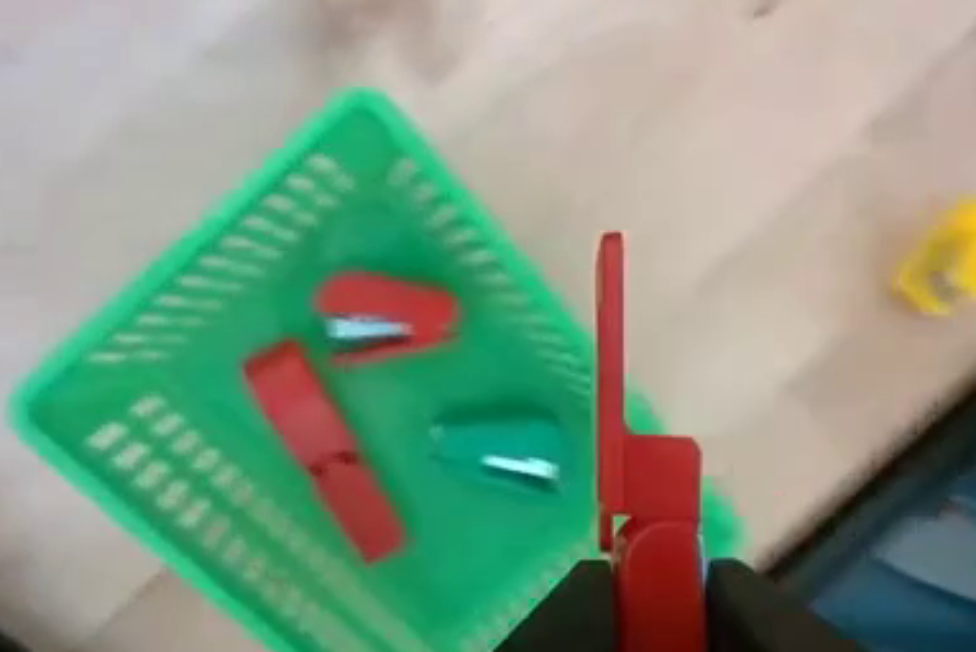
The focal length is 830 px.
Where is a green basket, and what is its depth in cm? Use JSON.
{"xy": [213, 446], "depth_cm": 24.7}
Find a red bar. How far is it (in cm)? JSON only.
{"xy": [320, 451], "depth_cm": 24.9}
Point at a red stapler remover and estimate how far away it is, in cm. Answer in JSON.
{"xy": [387, 310], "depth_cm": 23.9}
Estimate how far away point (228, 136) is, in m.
0.23
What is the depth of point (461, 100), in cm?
24.1
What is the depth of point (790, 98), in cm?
26.0
